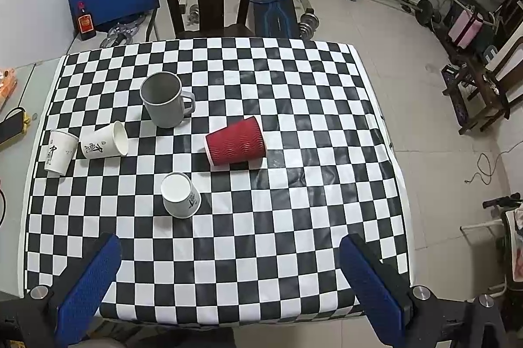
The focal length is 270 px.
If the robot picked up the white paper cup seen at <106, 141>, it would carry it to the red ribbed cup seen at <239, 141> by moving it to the right in the frame.
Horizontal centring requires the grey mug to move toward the right.
